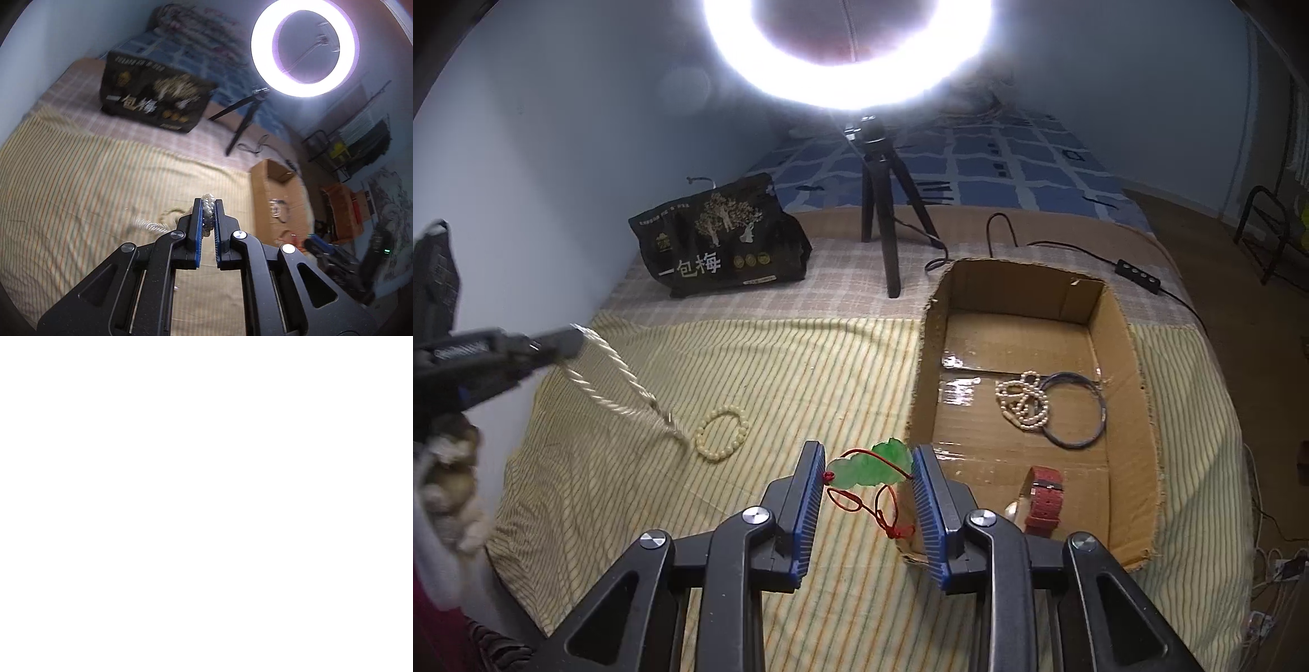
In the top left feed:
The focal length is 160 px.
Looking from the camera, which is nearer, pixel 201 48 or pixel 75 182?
pixel 75 182

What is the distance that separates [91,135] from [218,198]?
0.982 feet

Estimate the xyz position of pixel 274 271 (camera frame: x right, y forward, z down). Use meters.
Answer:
(0.036, 0.065, 0.058)

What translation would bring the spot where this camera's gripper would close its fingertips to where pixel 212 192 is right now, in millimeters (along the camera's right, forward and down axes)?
(11, 211, 29)

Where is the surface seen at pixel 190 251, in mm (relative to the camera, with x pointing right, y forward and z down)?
(-8, 73, 45)

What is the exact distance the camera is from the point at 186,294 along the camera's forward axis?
0.203 m

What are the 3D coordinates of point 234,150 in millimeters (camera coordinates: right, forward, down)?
(82, 464, -37)

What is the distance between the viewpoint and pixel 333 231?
4.014ft

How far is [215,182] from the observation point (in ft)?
1.181

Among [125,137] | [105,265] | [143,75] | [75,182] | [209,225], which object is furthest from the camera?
[125,137]

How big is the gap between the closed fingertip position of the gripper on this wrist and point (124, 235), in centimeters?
17.4

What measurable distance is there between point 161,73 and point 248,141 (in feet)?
1.203

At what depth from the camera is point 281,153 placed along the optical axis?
24.74 inches

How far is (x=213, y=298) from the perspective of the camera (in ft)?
0.716

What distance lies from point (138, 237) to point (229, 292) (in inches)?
8.15

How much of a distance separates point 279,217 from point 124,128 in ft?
1.521

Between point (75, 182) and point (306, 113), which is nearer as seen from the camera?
point (75, 182)

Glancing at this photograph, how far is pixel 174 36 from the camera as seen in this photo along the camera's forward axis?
2.498ft

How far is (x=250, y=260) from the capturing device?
0.061 meters

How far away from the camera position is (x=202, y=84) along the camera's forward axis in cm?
29.4

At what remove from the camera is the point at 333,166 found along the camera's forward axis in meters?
2.338

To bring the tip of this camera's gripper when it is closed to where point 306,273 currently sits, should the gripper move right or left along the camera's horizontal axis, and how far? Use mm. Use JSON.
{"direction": "right", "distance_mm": 49}

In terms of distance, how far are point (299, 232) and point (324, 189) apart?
61.50 inches

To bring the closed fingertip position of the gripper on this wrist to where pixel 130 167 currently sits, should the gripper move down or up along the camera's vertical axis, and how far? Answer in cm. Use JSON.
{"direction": "up", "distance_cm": 2.7}

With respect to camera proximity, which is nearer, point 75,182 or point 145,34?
point 75,182

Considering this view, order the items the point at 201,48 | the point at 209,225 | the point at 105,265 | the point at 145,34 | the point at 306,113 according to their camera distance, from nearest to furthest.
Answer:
the point at 105,265 → the point at 209,225 → the point at 145,34 → the point at 201,48 → the point at 306,113

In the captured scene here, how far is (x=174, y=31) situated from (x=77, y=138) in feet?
3.028
